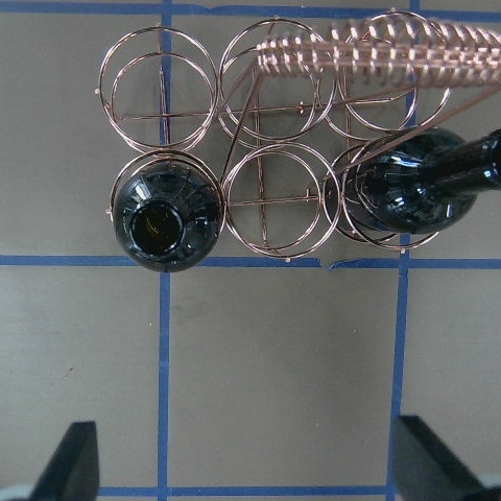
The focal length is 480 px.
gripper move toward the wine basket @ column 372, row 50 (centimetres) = right by 4, up by 12, back by 1
